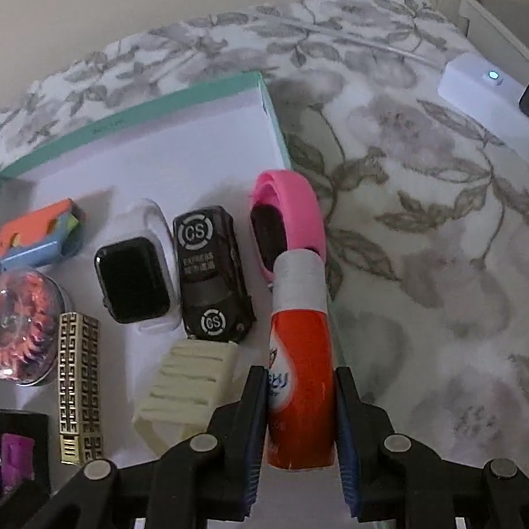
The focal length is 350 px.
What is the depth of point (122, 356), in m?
0.173
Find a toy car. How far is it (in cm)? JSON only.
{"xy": [218, 311], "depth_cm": 15.9}
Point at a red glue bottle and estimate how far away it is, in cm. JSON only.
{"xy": [300, 391], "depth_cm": 10.4}
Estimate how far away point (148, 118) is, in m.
0.217
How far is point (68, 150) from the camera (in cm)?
21.4
